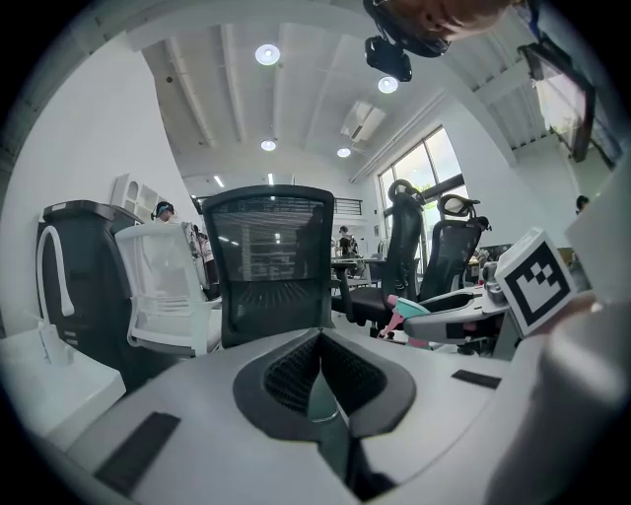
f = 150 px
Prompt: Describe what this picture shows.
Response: A fisheye view from a gripper shows a bright, high-ceilinged office with several office chairs, large windows, round ceiling lights, and a cube with a black-and-white marker on it.

Prompt: Between the point at (188, 196) and the point at (212, 180), which is further from where the shot was taken?
Response: point at (212, 180)

Prompt: For the point at (349, 157) and the point at (210, 207), how much farther from the camera is the first (feet)? Digits only.
Response: 16.5

Prompt: Compute the depth difference, the point at (358, 204) minus the spot located at (399, 317). (Unit: feet) Digits only.
Response: 18.6

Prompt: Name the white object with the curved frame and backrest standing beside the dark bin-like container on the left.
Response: An office chair

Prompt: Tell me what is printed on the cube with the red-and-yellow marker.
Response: The marker on the cube is black and white, not red and yellow, and it shows a blocky square pattern.

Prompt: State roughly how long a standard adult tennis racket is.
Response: A standard adult tennis racket is about 27 inches, or 69 centimetres, long.

